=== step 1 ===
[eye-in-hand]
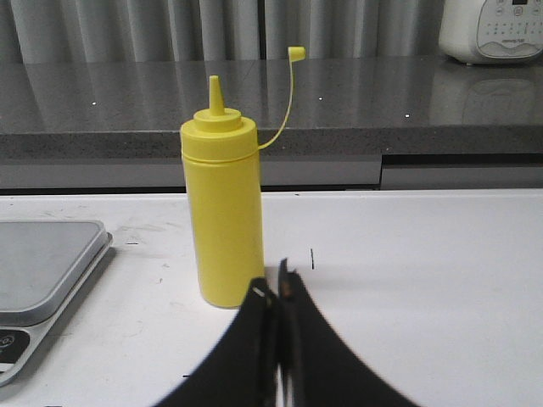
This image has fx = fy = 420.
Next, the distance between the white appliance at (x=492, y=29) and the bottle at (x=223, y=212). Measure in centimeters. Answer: 78.6
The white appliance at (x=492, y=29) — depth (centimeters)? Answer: 84.7
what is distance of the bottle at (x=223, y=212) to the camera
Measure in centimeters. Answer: 33.5
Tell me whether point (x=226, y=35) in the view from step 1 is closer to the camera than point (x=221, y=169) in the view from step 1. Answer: no
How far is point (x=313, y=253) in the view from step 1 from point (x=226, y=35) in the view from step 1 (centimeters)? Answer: 85.1
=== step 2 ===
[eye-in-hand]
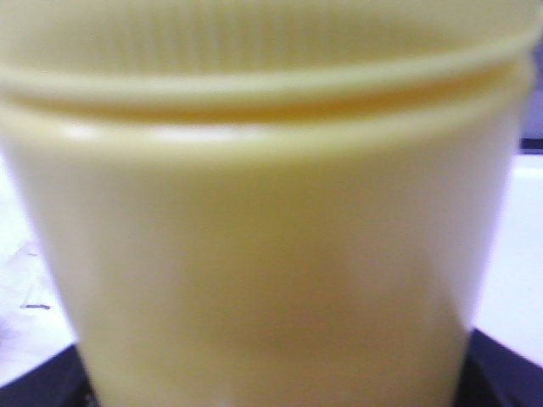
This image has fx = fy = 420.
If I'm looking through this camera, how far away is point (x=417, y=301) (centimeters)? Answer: 10.7
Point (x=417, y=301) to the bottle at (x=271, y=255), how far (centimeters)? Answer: 3.9
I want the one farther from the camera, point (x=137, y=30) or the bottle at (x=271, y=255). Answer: point (x=137, y=30)
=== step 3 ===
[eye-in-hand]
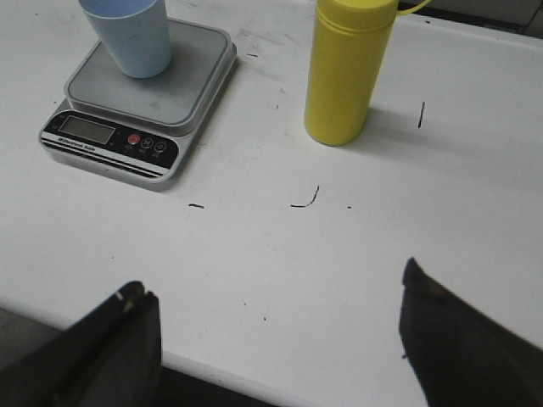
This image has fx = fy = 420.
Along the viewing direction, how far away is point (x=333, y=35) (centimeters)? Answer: 32.2
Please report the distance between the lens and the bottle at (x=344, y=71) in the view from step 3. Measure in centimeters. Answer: 34.1
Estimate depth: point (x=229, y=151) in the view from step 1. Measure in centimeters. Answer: 31.5
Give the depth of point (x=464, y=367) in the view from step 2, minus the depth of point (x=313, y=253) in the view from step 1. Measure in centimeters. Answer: -38.9
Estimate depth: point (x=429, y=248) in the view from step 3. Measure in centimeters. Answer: 38.6
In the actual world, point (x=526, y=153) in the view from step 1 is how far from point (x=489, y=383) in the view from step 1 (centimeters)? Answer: 37.9
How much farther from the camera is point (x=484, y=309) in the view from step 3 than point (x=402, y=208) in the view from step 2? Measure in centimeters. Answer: 23.1
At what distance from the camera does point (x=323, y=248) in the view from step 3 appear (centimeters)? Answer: 38.5
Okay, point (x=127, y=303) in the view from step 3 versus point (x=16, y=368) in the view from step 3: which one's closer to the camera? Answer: point (x=16, y=368) in the view from step 3
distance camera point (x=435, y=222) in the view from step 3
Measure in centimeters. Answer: 39.9
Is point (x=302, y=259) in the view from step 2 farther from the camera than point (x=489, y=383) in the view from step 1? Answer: no
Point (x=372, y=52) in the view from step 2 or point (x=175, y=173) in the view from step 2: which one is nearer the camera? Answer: point (x=175, y=173) in the view from step 2
